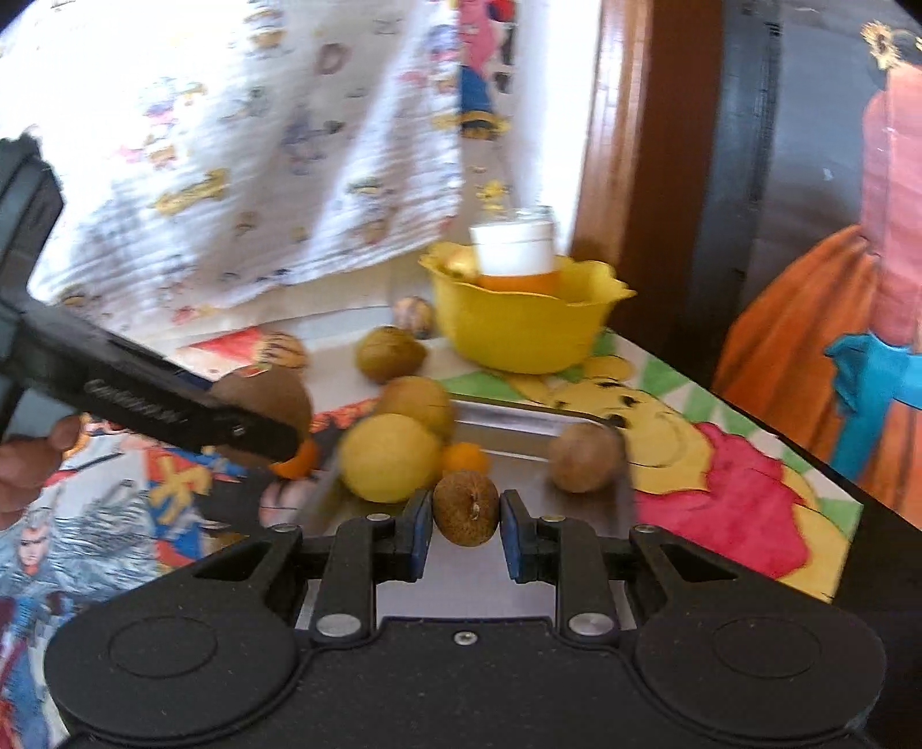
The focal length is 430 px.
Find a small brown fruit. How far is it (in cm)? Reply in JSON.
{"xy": [389, 352], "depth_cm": 37.3}
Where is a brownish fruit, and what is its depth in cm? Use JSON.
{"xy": [465, 500], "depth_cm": 13.4}
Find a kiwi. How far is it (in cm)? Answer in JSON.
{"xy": [276, 393], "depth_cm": 20.1}
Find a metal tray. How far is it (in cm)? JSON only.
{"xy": [465, 583], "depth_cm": 22.1}
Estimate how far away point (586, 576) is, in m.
0.072
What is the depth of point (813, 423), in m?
0.496
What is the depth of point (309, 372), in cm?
40.5
